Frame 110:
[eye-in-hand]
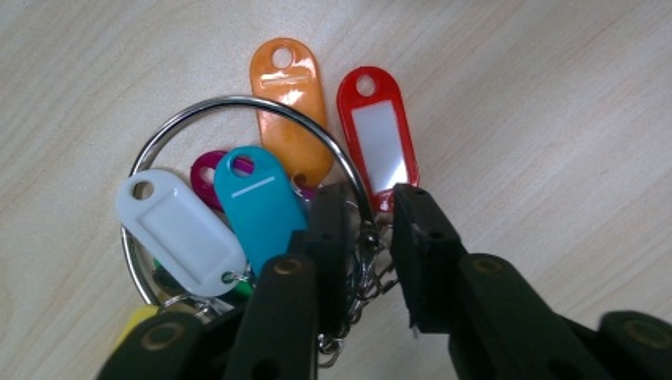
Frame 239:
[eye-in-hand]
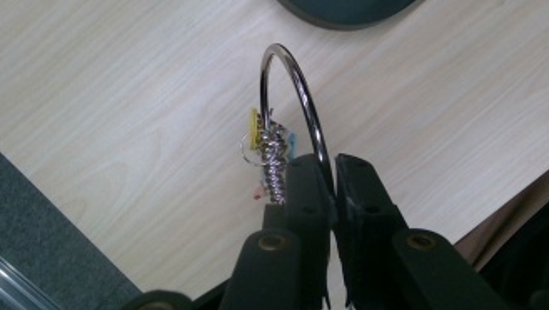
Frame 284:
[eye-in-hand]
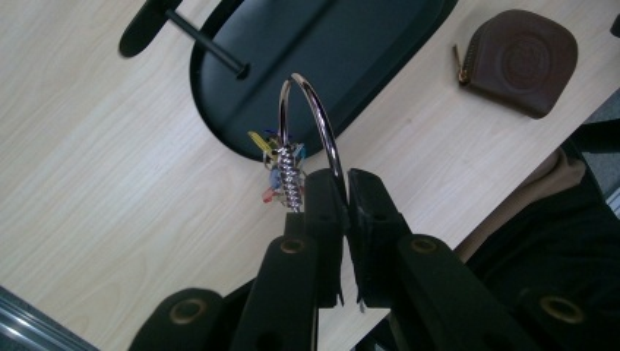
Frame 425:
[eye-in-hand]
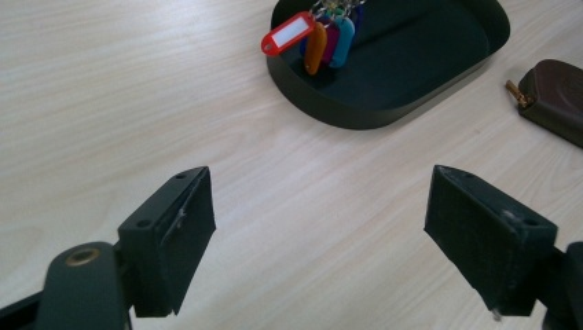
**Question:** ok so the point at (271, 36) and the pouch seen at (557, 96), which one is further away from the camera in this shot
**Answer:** The pouch seen at (557, 96) is the farther one.

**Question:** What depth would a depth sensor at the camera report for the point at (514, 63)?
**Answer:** About 346 millimeters.

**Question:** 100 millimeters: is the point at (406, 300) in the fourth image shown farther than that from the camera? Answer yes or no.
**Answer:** Yes.

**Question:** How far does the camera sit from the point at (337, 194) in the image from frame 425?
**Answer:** It's about 222 millimeters away.

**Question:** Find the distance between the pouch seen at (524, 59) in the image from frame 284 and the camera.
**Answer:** 310 millimeters, roughly.

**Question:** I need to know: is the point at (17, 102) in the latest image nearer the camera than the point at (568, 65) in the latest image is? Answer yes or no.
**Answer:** Yes.

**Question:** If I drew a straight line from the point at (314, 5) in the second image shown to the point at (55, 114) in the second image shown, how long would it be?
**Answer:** The distance is about 232 millimeters.

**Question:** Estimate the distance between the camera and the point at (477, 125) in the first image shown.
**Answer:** I'd estimate 116 millimeters.

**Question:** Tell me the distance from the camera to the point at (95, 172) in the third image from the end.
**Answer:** Close to 317 millimeters.

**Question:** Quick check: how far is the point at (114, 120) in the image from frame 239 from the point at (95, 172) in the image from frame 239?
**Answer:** Somewhere around 48 millimeters.

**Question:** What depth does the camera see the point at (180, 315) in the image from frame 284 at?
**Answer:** Roughly 55 millimeters.

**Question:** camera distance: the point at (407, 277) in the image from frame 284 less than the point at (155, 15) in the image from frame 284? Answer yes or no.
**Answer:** Yes.

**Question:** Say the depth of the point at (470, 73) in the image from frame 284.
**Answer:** Around 312 millimeters.

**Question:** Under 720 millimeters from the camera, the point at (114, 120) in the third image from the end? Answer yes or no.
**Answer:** Yes.

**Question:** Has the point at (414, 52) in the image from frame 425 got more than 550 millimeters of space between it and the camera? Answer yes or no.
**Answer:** No.

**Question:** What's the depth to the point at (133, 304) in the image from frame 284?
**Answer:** I'd estimate 331 millimeters.

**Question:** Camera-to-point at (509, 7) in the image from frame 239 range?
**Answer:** That's 298 millimeters.

